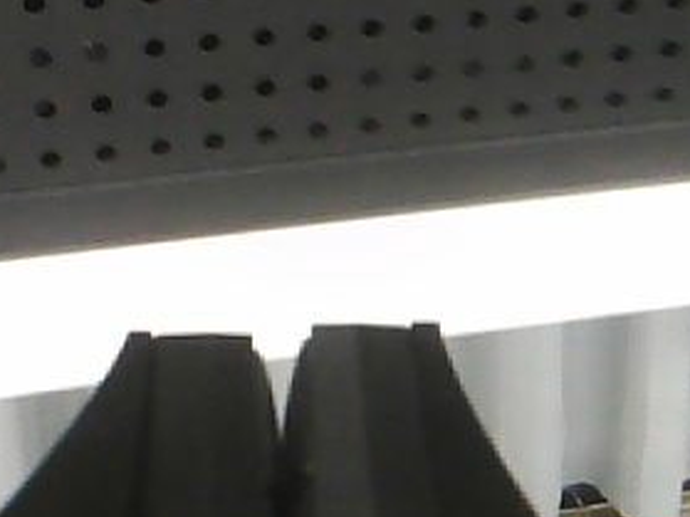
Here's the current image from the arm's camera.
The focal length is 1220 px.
What's the distance from my viewpoint to the spot at <38, 233>, in millimetres? Digits only.
364

What's the range from the camera to the spot at <666, 53>, in millimetres? Digits only.
386

The spot at <678, 6> closer than 600 mm to the lens?
Yes

Figure out whether the spot at <505, 498> or the spot at <636, 241> is nearer the camera.
spot at <505, 498>

Can you estimate how far the spot at <636, 241> is from the spot at <666, 53>, in millimetres? Digits only.
60

Estimate the distance between the camera and the spot at <330, 478>. In millimetres, please. Digits only.
91

